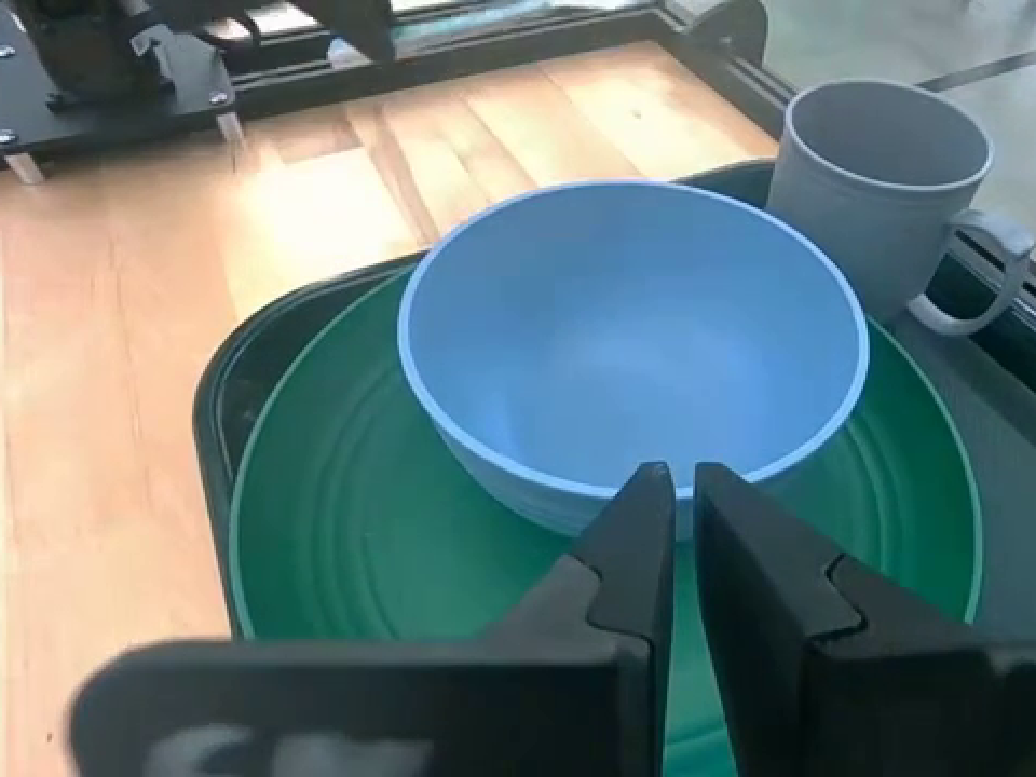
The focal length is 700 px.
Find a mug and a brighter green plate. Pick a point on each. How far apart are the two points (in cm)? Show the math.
Mug: pixel (885, 154), depth ≈ 32.7 cm
Brighter green plate: pixel (380, 553), depth ≈ 24.5 cm
Offset across the image ≈ 26.7 cm
Depth offset = 32.7 − 24.5 = 8.2 cm
Distance = √(offset across the image² + depth offset²) = √(26.7² + 8.2²) = 27.9 cm
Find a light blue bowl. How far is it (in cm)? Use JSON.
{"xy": [631, 322], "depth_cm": 28.9}
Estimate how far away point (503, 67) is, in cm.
49.6
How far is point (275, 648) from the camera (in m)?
0.038
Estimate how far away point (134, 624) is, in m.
0.235
